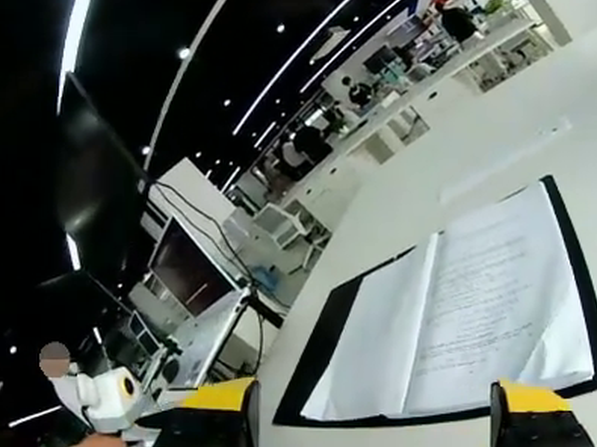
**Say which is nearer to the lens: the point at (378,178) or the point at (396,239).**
point at (396,239)

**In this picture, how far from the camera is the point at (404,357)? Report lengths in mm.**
328

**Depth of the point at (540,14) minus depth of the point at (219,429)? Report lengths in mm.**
1662

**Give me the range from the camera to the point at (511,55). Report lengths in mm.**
3146

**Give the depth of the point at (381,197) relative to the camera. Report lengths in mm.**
929

